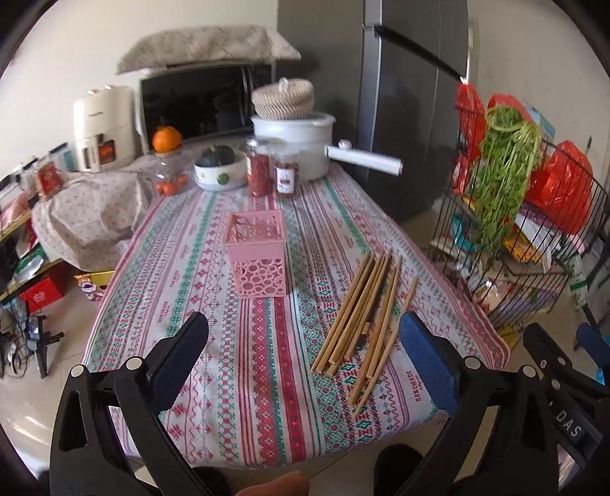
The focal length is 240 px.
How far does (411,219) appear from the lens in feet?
3.67

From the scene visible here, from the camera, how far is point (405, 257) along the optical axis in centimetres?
39.2

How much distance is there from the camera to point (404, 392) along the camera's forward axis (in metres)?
0.21

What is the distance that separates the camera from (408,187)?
939 mm

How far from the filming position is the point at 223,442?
16.2 cm

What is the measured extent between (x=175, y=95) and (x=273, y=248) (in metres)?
0.62

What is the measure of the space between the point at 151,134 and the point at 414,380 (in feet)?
2.73

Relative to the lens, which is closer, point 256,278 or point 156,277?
point 256,278

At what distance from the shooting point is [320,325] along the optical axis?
0.29m

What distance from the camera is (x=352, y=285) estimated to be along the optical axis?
1.100ft

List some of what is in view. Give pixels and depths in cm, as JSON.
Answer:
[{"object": "bowl", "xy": [219, 174], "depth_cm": 53.1}, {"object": "patterned tablecloth", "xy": [267, 382], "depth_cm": 22.0}, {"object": "microwave", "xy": [206, 103], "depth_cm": 58.6}, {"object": "pink perforated holder", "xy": [259, 254], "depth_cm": 27.4}, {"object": "fridge", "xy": [400, 95], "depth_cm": 61.7}, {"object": "white pot", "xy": [297, 141], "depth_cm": 54.4}]

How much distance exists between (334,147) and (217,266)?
1.417 feet

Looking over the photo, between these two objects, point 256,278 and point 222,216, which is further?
point 222,216

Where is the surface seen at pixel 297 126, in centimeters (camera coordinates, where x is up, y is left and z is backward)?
(29.9, 1.9, -52.0)

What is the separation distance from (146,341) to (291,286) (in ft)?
0.74

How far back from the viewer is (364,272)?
1.187 ft

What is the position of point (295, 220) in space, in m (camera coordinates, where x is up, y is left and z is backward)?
(0.061, 0.019, -0.490)
